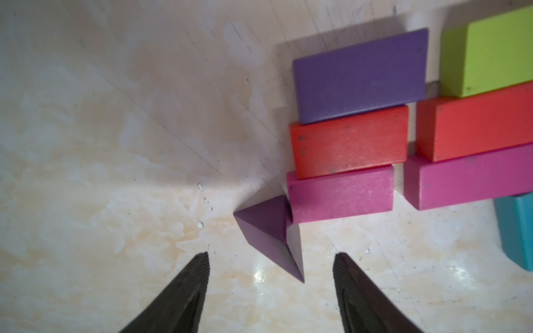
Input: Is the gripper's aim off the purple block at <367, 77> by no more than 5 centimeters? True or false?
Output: false
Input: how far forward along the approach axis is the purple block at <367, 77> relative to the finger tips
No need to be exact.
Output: 3 centimeters
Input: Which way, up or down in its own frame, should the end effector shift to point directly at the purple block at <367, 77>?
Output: up
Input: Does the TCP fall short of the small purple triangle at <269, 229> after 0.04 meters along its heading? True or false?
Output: false
